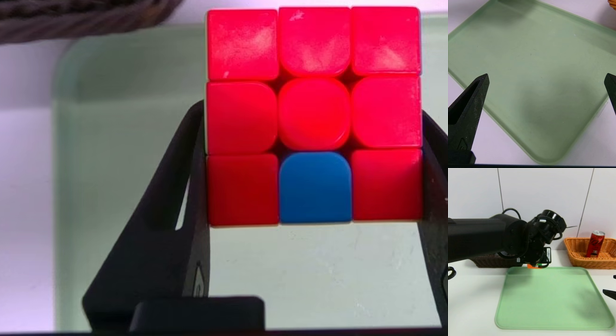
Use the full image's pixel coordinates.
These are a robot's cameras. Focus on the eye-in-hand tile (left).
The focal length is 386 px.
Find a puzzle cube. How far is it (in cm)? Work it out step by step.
Location: (313, 114)
Edge pixels: (312, 7), (315, 222)
Span in pixels = sqrt((315 - 312)^2 + (222 - 7)^2) = 215 px
Real span: about 5.9 cm
Distance = focal length * real span / span in pixels = 386 * 5.9 / 215 = 10.6 cm
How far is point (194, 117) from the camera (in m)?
0.121
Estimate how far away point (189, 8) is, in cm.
25.0
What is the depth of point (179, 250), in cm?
7.9
